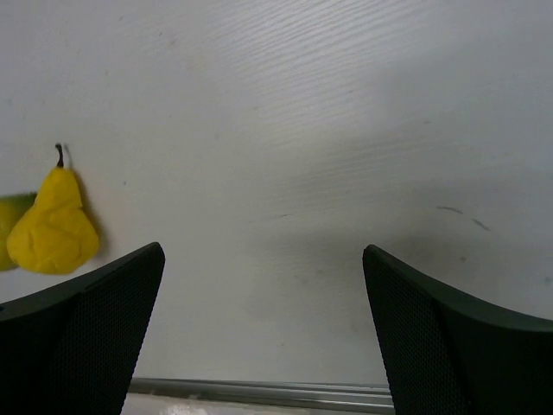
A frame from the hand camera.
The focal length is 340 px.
Find the distance between the pear near column 51, row 226 and the camera.
=> 10.3 inches.
How far off is the point at column 138, row 272 from whoever took this picture?
=> Depth: 4.9 inches.
What distance is the point at column 463, row 231 from the camera at?
=> I'd say 8.5 inches.
